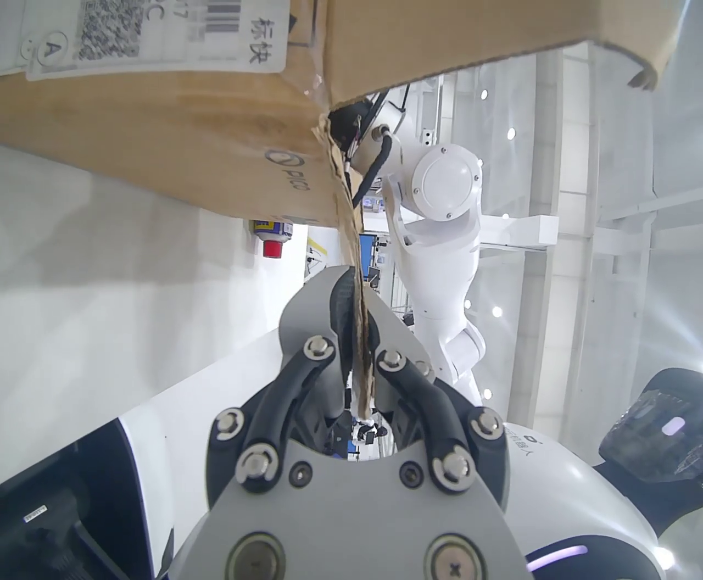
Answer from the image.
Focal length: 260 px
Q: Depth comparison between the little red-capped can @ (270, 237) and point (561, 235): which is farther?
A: point (561, 235)
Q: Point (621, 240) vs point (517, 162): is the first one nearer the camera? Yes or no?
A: yes
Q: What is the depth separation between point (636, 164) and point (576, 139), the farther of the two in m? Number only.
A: 0.70
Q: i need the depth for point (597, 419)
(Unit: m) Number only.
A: 4.25
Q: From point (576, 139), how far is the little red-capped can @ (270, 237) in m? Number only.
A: 6.31
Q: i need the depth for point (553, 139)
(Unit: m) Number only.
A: 4.77
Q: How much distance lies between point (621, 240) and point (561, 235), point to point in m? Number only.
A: 0.93
